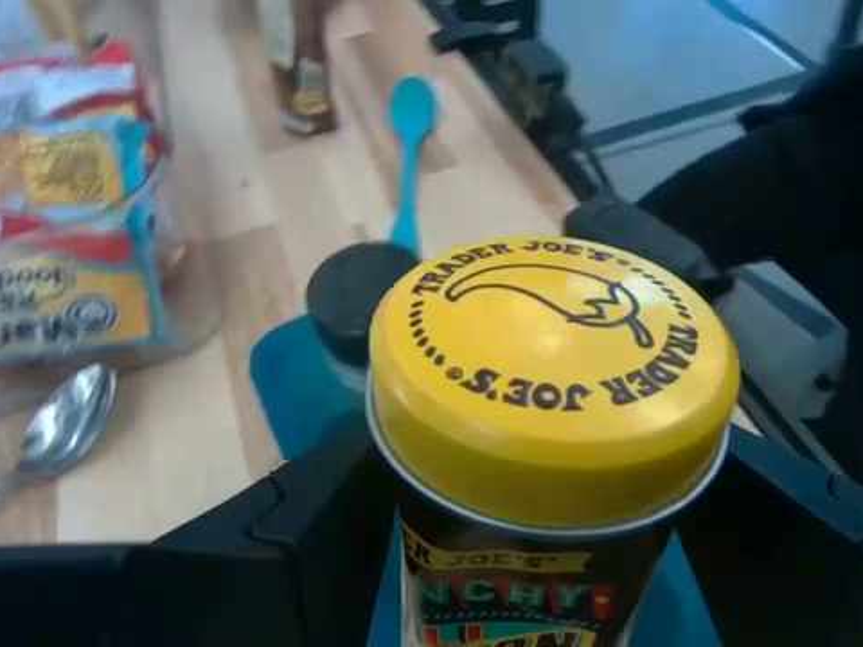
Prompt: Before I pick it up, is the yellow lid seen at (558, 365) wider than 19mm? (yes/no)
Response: Yes

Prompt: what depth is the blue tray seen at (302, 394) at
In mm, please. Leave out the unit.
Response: 253

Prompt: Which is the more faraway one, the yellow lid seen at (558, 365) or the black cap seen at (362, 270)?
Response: black cap

